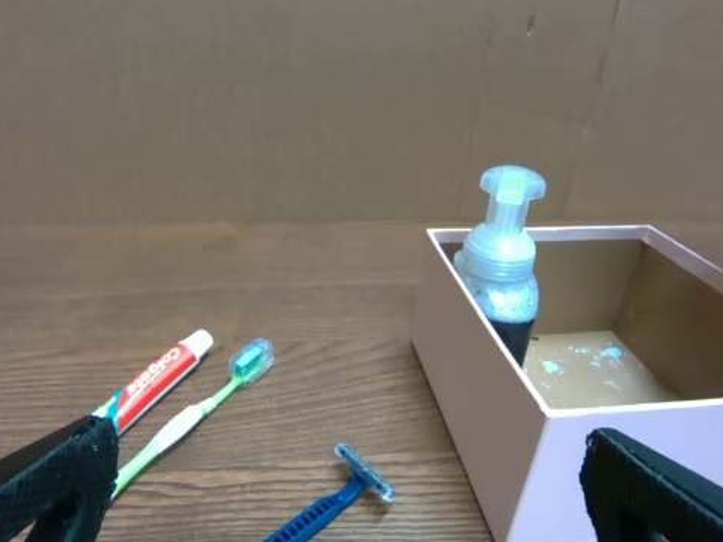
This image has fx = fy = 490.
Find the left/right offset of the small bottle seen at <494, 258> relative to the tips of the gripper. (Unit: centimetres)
right 8.3 centimetres
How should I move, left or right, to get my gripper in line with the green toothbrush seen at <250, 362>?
left
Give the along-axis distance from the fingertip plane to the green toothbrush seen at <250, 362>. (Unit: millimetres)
approximately 216 millimetres
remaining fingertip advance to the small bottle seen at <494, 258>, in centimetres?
approximately 18.2 centimetres
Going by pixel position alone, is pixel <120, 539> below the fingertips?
yes
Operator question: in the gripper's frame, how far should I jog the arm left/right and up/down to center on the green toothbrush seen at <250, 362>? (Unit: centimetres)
left 7.0 centimetres; down 14.0 centimetres
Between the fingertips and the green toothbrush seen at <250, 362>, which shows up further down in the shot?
the fingertips
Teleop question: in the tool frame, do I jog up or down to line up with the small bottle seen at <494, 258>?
down
